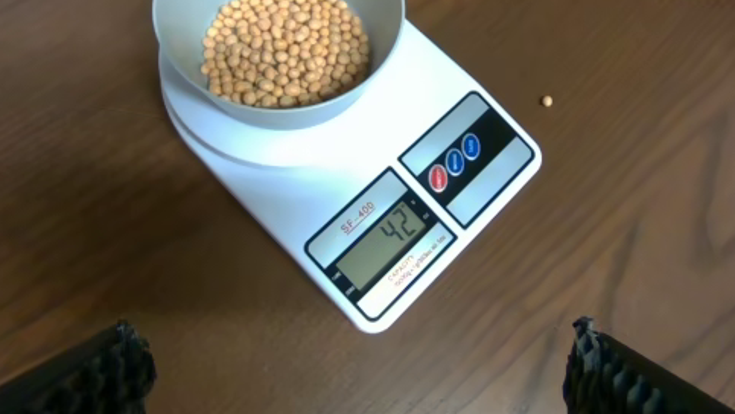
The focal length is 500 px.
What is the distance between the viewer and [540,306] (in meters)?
0.286

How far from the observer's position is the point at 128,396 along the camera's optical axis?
0.301 feet

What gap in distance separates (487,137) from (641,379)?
0.757 ft

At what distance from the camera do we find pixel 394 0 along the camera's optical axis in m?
0.247

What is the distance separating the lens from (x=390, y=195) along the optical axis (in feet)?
0.908

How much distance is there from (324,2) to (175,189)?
14.0 centimetres

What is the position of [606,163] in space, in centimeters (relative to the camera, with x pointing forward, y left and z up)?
(31.6, -15.3, 2.8)

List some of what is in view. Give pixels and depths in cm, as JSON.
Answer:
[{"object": "white scale", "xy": [327, 184], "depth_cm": 27.2}, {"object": "stray bean", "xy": [547, 102], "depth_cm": 32.5}]

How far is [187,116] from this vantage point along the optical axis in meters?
0.261

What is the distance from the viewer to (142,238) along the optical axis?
27.8 centimetres

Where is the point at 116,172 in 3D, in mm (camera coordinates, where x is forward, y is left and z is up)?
(288, 148, 20)

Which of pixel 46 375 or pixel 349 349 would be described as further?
pixel 349 349

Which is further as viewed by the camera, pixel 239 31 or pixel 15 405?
pixel 239 31

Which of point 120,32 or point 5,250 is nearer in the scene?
point 5,250

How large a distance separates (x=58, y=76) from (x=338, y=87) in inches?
7.23

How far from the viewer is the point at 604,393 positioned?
3.41 inches

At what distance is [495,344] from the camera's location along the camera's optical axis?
27.8cm

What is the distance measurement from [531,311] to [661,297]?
81 millimetres
